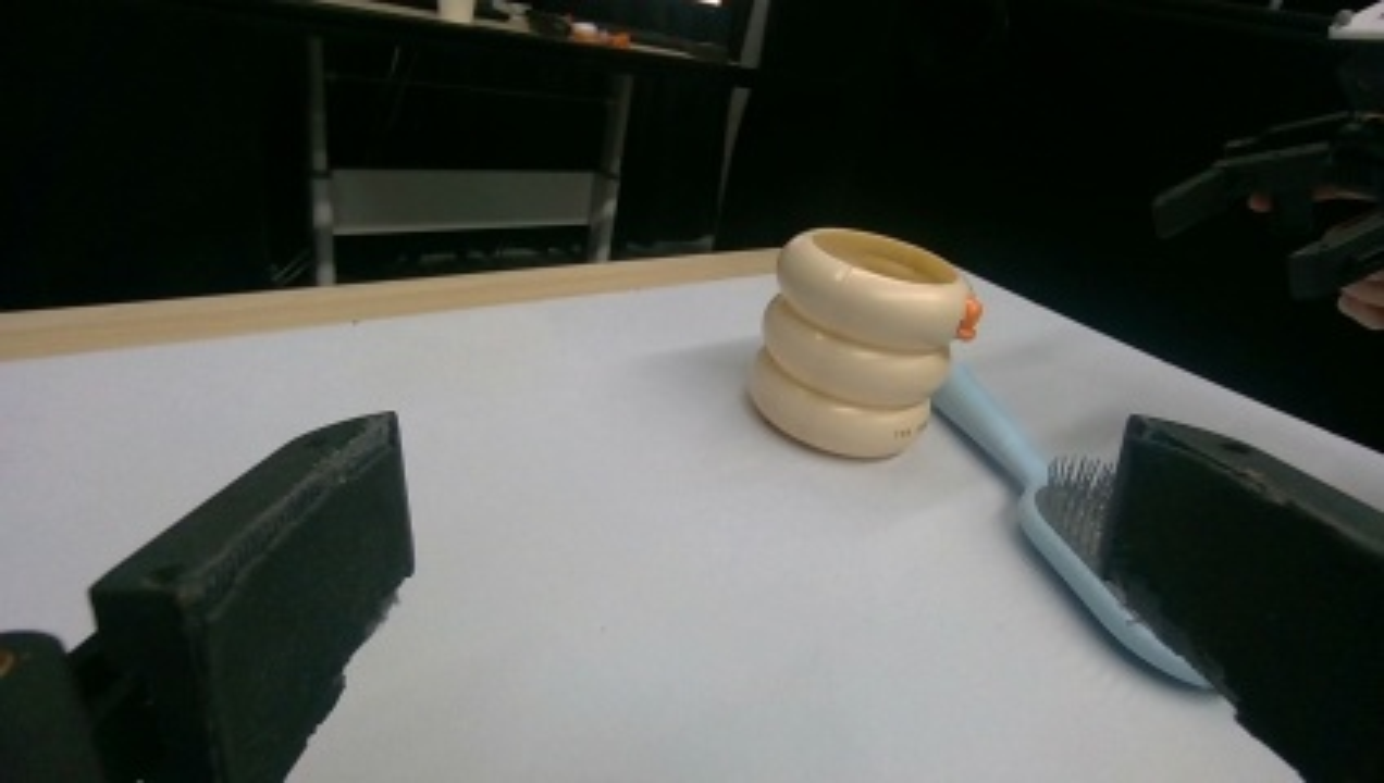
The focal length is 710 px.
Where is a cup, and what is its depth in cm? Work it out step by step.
Pixel: (856, 344)
Edge pixels: (764, 319), (946, 371)
Size in the image = √((946 - 764)² + (371 - 319)²) = 189 px
Physical size ≈ 9.7 cm
Depth = focal length · physical size / size in the image = 710 · 9.7 / 189 = 36.4 cm
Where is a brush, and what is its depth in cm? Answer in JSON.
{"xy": [1059, 510], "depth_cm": 33.7}
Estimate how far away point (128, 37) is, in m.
1.03
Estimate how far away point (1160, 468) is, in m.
0.08
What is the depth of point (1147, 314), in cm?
127.4
